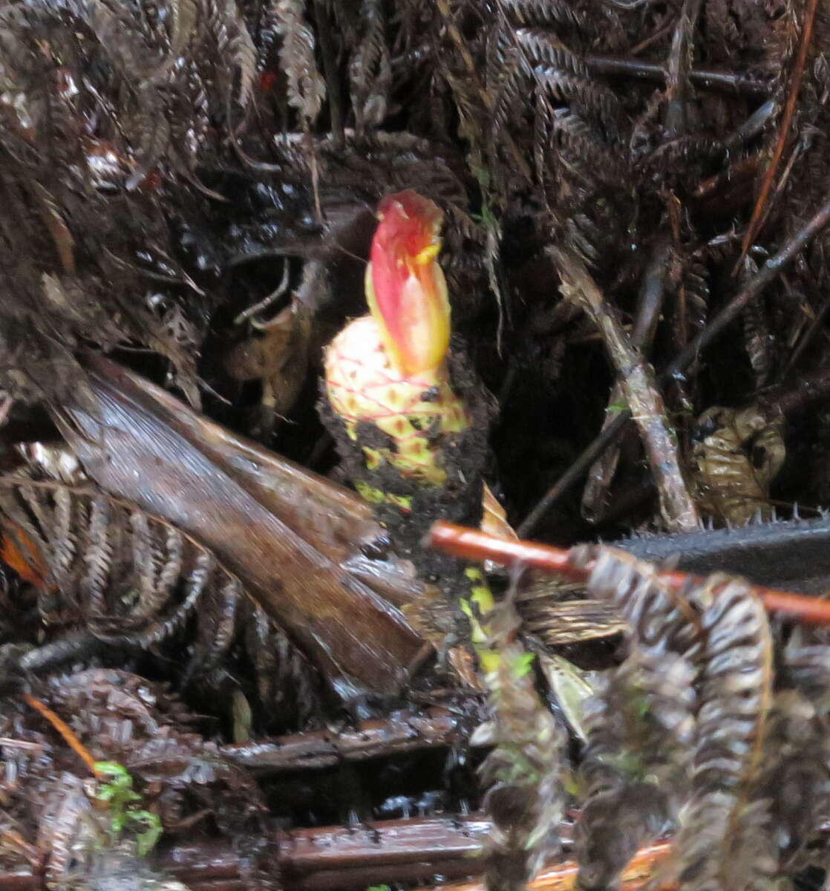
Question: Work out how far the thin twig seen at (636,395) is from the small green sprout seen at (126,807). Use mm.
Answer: They're about 246 mm apart.

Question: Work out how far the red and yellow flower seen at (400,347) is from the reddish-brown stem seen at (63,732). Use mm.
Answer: They're about 194 mm apart.

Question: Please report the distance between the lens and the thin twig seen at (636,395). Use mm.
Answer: Close to 408 mm.

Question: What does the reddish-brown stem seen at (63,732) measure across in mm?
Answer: Somewhere near 5 mm.

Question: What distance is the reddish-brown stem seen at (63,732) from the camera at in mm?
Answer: 381 mm, roughly.

